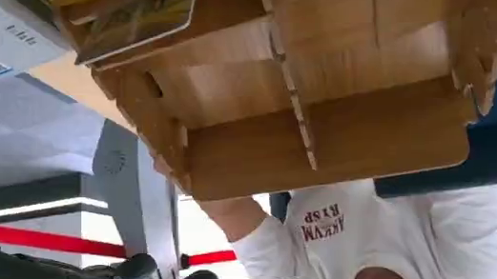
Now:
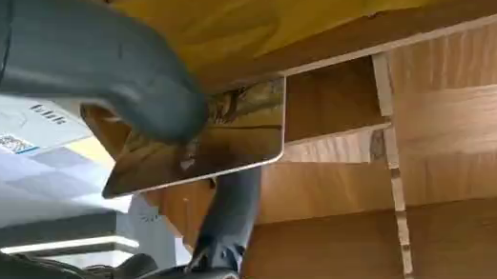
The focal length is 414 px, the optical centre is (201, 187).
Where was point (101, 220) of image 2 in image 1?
[67, 183]
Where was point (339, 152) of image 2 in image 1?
[248, 50]
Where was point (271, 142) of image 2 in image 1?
[182, 17]
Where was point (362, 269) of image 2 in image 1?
[279, 152]
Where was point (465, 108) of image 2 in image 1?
[330, 6]
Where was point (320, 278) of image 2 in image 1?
[248, 163]
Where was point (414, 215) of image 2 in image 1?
[317, 109]
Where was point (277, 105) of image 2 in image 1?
out of view
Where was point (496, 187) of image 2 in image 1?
[373, 82]
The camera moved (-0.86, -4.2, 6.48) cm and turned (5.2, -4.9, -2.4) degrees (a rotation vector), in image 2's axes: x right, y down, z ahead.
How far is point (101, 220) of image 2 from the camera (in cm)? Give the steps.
Match in image 1: (67, 183)
Lens distortion: small
With the camera's turn undone = (67, 183) rotated by (-5.2, 4.9, 2.4) degrees = (104, 216)
Shift in y = 216 - 220 = -4 px, too small to triangulate
Depth by eye ~ 339.3 cm
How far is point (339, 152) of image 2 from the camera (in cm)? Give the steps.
Match in image 1: (248, 50)
Lens distortion: small
With the camera's turn undone = (248, 50) rotated by (-5.2, 4.9, 2.4) degrees = (288, 92)
Shift in y = 92 - 152 = -60 px
Pixels from centre = 92 - 187 = -95 px
Depth = (focal length * move down - pixels from centre * move ahead) / shift = (414 * (-4.2) - (-95) * 6.48) / (-60) = (-1738.8 - (-615.6)) / (-60) = -1123.2 / (-60) = 18.7 cm
